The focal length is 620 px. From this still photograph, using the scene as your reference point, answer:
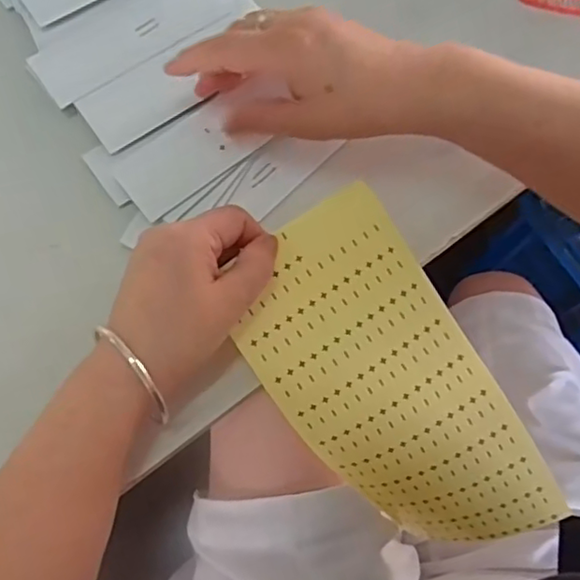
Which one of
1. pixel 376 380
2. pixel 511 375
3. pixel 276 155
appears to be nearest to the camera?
pixel 376 380

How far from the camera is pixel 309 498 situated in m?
0.385

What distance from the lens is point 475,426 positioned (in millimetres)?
370

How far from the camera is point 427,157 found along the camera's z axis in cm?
41.2

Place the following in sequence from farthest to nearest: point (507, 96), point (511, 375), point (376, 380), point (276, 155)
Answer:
point (511, 375)
point (276, 155)
point (376, 380)
point (507, 96)

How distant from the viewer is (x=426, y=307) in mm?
367

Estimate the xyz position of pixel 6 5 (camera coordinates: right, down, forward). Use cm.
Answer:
(-19.4, -19.4, 42.3)

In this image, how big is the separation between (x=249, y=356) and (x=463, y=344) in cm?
12.7

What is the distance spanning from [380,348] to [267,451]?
99 mm

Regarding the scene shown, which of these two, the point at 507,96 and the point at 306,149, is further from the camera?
the point at 306,149

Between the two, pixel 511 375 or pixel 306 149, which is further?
pixel 511 375

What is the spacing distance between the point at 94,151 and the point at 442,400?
264 mm

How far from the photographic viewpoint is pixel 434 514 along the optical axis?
0.396 m

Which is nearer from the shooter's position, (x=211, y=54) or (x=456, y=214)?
(x=211, y=54)

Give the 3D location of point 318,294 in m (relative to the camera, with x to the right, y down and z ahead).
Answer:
(0.016, 0.003, 0.354)

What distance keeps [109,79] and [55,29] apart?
0.171 feet

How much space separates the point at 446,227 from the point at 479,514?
186mm

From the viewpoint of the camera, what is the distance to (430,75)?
0.332m

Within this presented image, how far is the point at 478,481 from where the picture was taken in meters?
0.381

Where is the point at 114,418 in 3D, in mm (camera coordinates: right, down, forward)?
(-85, 63, 295)

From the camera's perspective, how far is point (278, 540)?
37.7 centimetres

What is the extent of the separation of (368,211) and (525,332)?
298 mm

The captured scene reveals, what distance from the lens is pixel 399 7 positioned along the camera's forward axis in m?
0.472
